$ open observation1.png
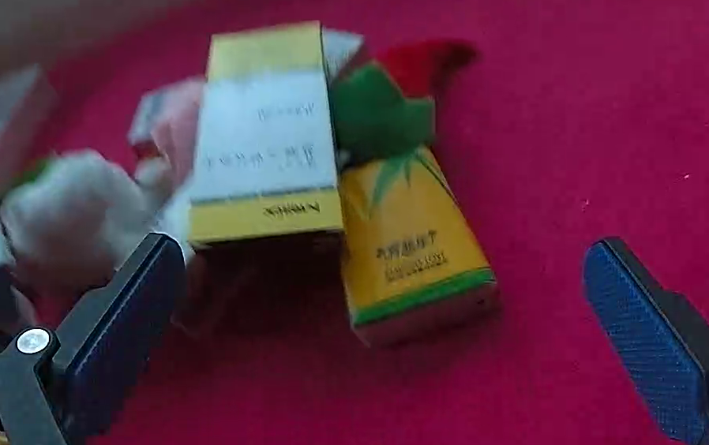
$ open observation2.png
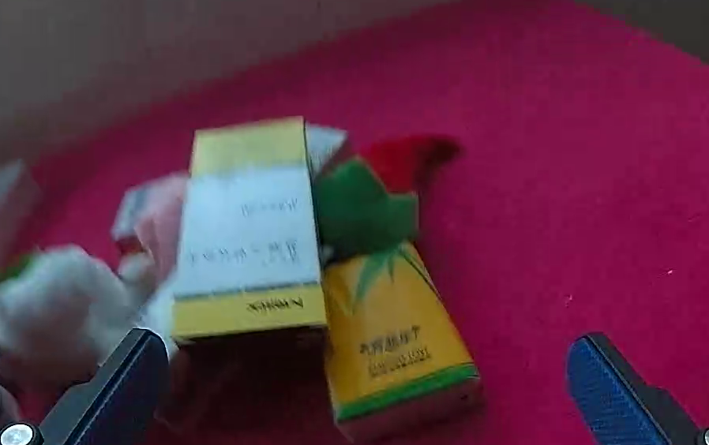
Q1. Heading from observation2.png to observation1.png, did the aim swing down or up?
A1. down

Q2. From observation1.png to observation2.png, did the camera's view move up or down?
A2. up

